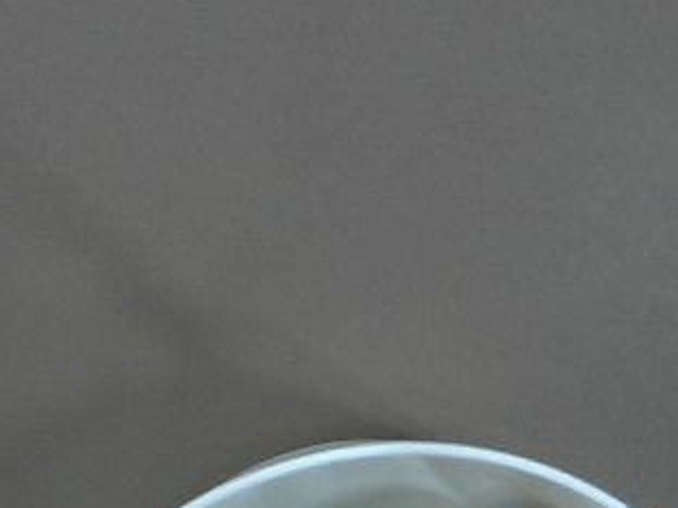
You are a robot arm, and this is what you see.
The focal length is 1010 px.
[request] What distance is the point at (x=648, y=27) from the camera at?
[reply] 188 mm
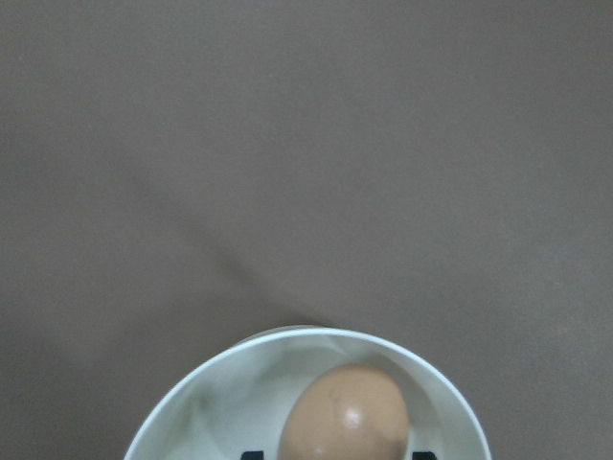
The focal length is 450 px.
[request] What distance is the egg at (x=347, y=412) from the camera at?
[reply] 145 mm
